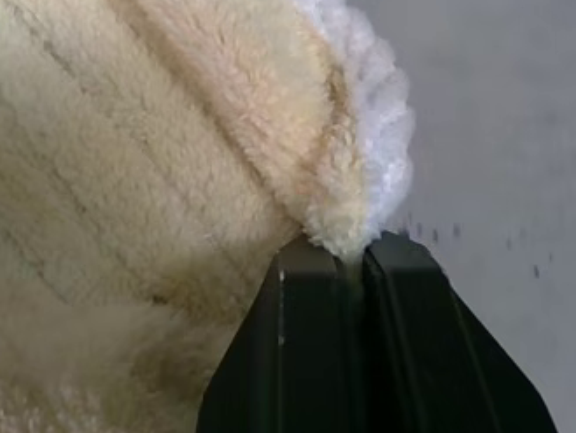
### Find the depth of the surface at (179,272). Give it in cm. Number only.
9.2

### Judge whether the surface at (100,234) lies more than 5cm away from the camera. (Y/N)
Y

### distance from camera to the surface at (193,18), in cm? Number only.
9.5

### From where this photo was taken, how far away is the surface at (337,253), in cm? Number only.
8.4

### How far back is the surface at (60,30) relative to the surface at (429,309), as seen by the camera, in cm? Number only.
2.7

